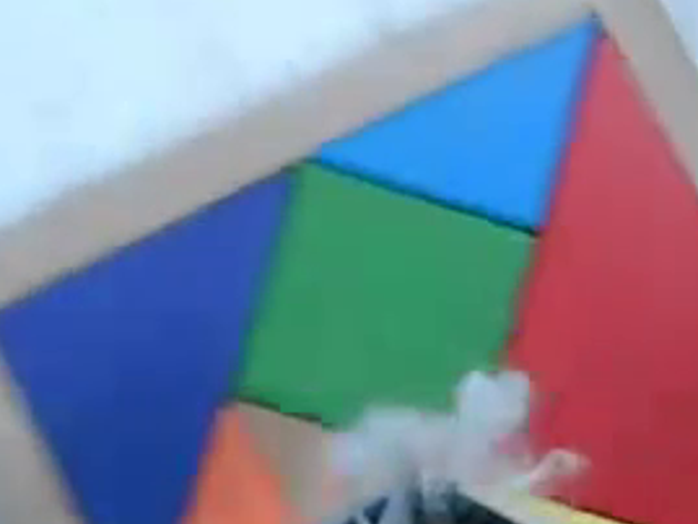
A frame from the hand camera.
What's the distance from my viewpoint to pixel [598, 24] (cm)? Reply in plain English.
Answer: Somewhere near 16.7 centimetres.
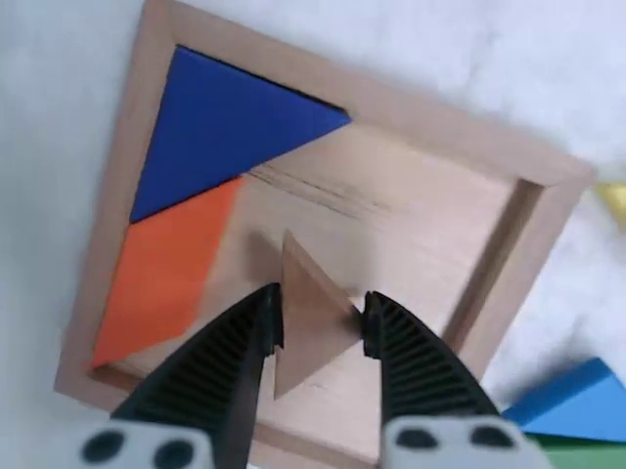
What's the distance from my viewpoint to the blue triangle at [226, 121] (cm)? Reply in plain English.
Answer: Somewhere near 13.7 centimetres.
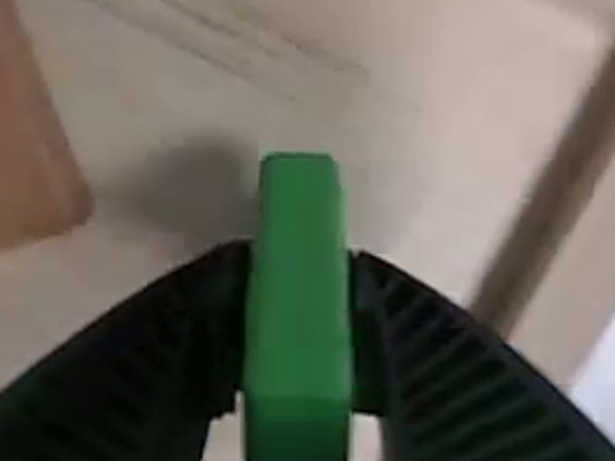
What's the distance from my viewpoint to pixel [15, 33] (cm)? Reply in plain English.
Answer: Somewhere near 14.2 centimetres.
